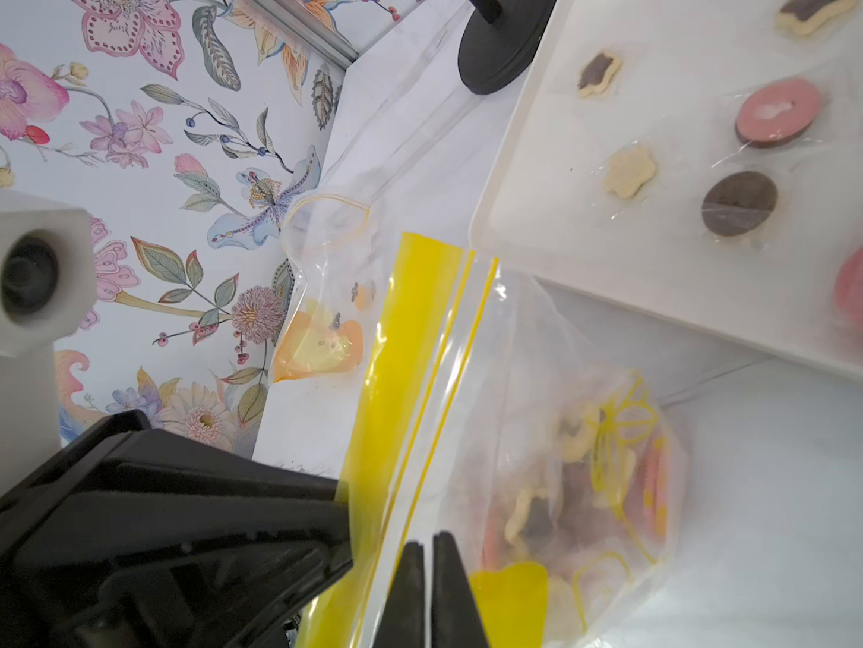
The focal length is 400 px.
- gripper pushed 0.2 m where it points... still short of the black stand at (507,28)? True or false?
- True.
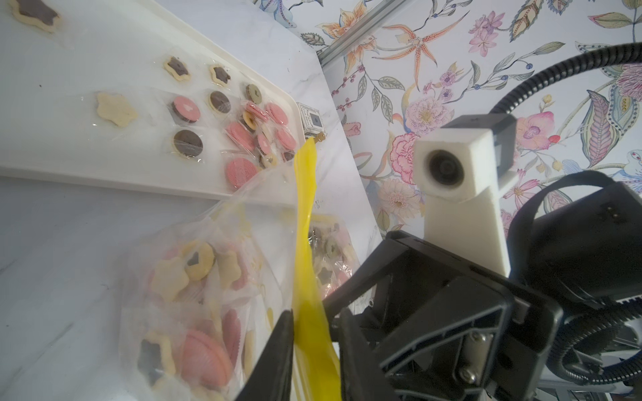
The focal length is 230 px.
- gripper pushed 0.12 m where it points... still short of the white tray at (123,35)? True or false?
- True.
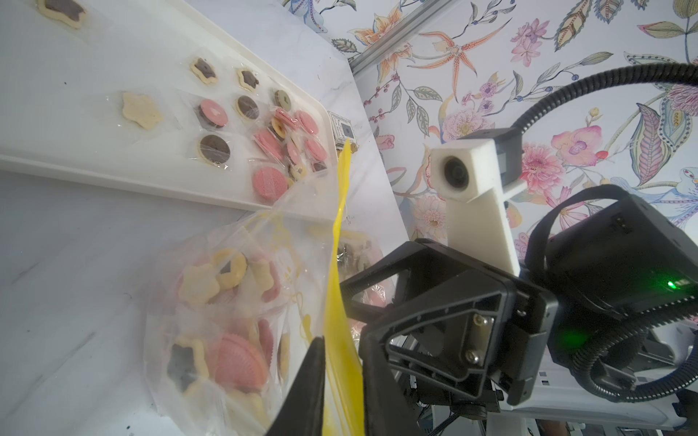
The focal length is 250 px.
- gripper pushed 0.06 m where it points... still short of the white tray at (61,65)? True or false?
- True.
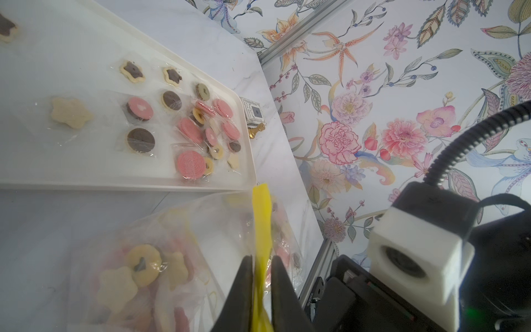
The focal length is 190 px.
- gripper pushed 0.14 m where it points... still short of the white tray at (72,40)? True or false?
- True.
